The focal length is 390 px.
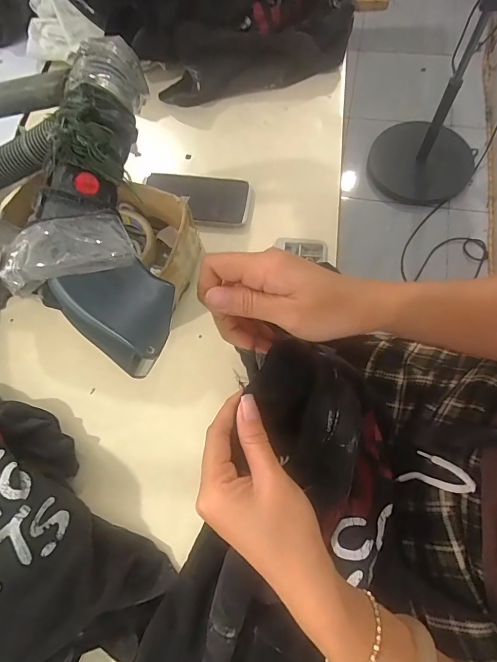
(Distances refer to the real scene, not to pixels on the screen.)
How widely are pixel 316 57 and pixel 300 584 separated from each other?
0.693 meters

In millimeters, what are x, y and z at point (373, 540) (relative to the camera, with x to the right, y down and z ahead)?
(114, 191, 355)

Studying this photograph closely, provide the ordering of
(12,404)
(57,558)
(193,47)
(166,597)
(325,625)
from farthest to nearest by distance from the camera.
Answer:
1. (193,47)
2. (12,404)
3. (166,597)
4. (57,558)
5. (325,625)

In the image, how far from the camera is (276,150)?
0.597 meters

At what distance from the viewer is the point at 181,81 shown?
0.627m

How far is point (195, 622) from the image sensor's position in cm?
38.7

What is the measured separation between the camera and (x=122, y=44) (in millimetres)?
295

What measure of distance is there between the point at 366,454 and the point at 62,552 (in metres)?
0.300

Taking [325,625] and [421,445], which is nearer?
[325,625]

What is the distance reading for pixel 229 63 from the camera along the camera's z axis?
623 millimetres

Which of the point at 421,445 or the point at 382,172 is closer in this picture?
the point at 421,445

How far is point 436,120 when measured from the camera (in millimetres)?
1221

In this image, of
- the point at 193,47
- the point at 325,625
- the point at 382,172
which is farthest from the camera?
the point at 382,172

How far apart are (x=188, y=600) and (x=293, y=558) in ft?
0.752

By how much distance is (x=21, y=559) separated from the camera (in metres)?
0.331

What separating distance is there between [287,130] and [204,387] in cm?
42.5

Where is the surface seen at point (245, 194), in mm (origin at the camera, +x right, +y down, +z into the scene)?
(-4, -194, 552)

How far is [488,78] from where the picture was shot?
1466 millimetres

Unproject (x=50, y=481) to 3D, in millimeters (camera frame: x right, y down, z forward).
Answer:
(-202, 154, 395)

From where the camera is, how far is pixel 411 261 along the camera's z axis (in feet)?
4.389

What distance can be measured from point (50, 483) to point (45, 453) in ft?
0.138

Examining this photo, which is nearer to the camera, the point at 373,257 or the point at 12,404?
the point at 12,404

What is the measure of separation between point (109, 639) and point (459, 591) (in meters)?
0.331
